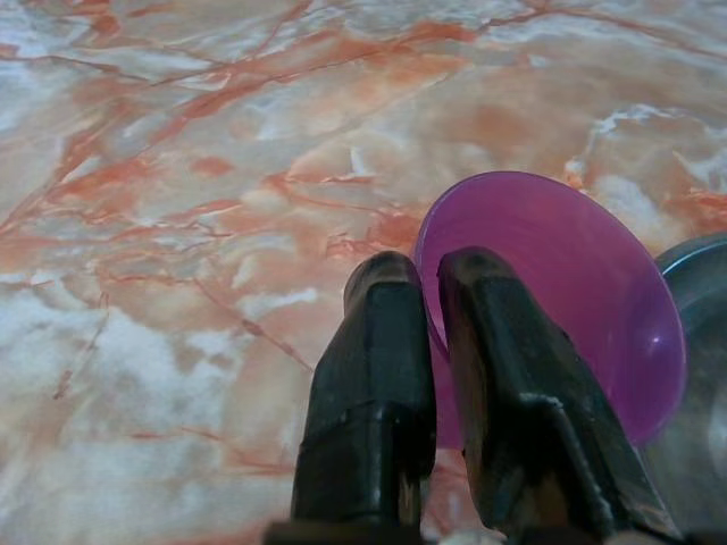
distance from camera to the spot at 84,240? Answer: 24.8 cm.
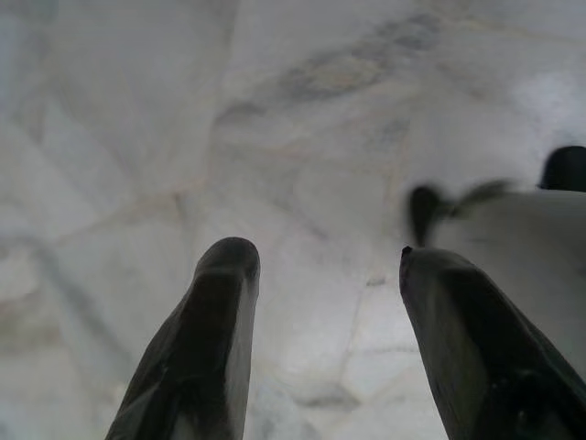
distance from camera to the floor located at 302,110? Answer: 62.6 cm.
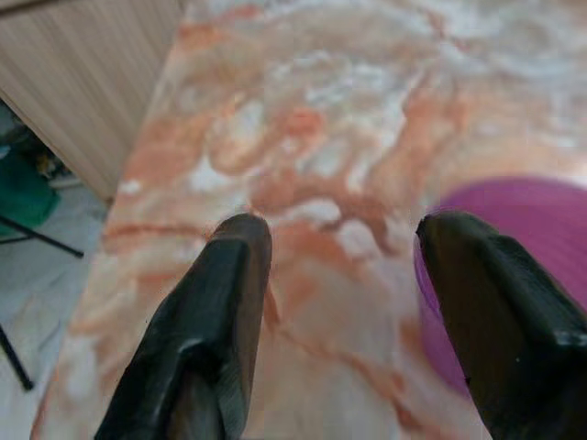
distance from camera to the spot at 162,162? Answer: 33.1 cm.
